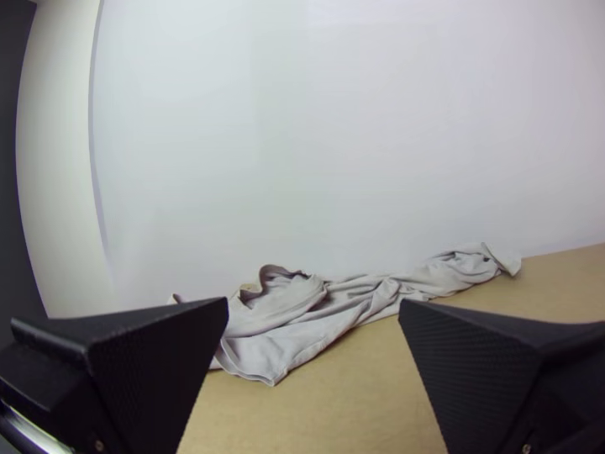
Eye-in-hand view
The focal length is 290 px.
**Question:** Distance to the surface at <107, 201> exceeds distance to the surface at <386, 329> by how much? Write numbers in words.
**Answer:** Twenty-eight centimetres.

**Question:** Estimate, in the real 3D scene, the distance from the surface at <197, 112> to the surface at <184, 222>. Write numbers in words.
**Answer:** Twenty-four centimetres.

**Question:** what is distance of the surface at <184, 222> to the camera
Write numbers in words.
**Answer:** Sixty-one centimetres.

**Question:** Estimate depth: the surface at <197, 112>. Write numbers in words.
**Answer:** Fifty-seven centimetres.

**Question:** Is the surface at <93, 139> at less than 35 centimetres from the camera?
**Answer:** No.

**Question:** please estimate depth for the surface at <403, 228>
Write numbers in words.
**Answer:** Fifty-five centimetres.

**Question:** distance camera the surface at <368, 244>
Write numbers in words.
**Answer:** Fifty-six centimetres.

